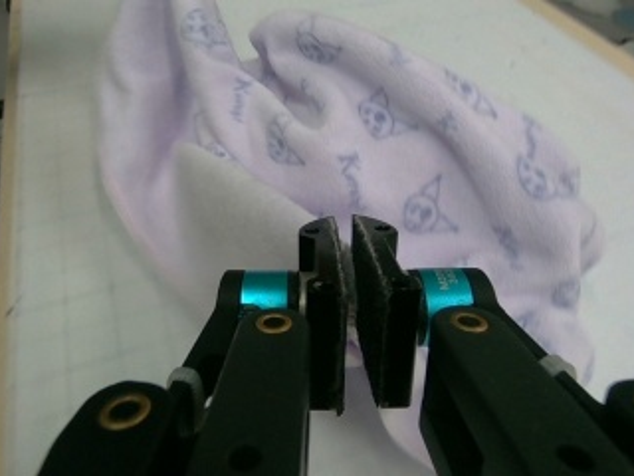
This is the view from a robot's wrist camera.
range to the spot at pixel (373, 298) ... 9 cm
depth of the spot at pixel (518, 308) ... 18 cm
the spot at pixel (62, 118) or the spot at pixel (567, 40) nearer camera ... the spot at pixel (62, 118)
foreground pick, the spot at pixel (539, 90) vs the spot at pixel (494, 203) ... the spot at pixel (494, 203)
the spot at pixel (242, 187) depth value ... 17 cm
d(the spot at pixel (373, 298), the spot at pixel (539, 90)) ... 36 cm
